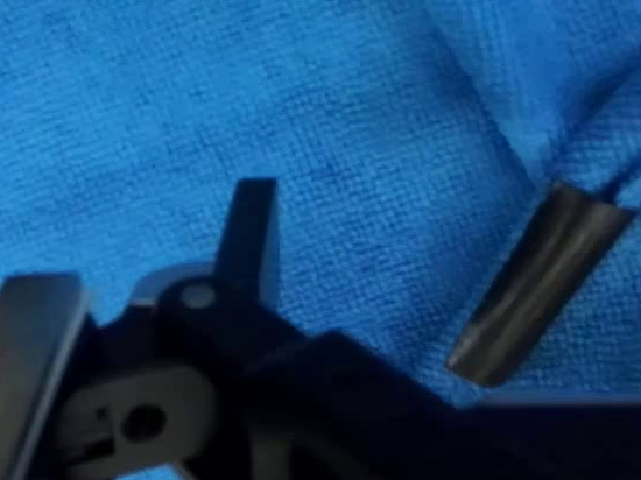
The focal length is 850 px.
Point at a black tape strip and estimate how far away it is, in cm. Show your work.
Position in the image: (540, 286)
Edges: (466, 380), (599, 193)
Span in pixels = √((599 - 466)² + (380 - 193)²) = 229 px
Physical span ≈ 5.1 cm
Distance from the camera = focal length · physical span / span in pixels = 850 · 5.1 / 229 = 18.9 cm
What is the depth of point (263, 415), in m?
0.09
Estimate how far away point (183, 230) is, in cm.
19.2
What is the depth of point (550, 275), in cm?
17.9
